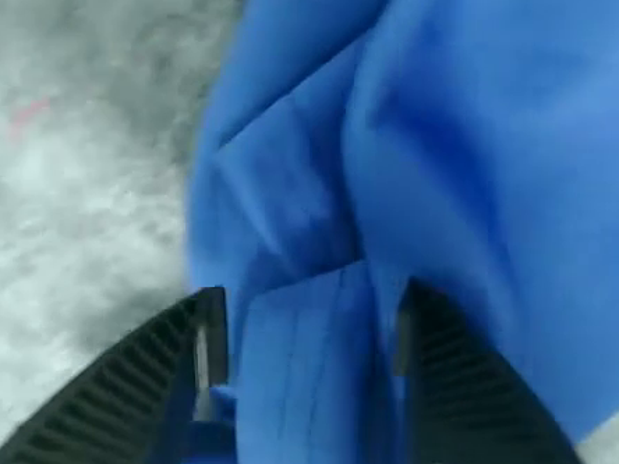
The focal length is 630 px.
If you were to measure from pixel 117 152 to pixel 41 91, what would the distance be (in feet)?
0.067

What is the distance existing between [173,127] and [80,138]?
21mm

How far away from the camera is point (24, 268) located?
149 mm

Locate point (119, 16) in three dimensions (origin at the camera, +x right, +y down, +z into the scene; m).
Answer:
(-0.039, -0.044, 0.123)

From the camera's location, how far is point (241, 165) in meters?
0.126

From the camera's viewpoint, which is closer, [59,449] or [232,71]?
[59,449]

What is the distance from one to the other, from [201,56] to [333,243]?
0.049m

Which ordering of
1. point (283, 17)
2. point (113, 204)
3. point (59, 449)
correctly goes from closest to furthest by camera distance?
1. point (59, 449)
2. point (283, 17)
3. point (113, 204)

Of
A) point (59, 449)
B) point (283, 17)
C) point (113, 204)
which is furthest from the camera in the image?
point (113, 204)

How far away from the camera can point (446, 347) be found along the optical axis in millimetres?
111

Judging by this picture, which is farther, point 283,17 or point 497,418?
point 283,17

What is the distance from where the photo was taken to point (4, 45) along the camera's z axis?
0.407 feet

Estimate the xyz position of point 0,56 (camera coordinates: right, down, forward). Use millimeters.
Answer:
(-64, -36, 125)

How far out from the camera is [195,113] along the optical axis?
5.32 inches

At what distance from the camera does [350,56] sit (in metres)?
0.122

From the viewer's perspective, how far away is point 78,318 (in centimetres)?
15.8

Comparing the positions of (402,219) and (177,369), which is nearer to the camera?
(177,369)

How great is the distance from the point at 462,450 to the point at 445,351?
0.025m

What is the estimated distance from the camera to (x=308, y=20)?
4.67 inches

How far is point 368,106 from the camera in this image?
0.403 feet

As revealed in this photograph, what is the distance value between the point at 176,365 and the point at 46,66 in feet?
0.226

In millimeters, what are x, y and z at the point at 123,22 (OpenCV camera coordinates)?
(-38, -43, 124)

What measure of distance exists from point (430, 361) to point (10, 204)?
0.099m
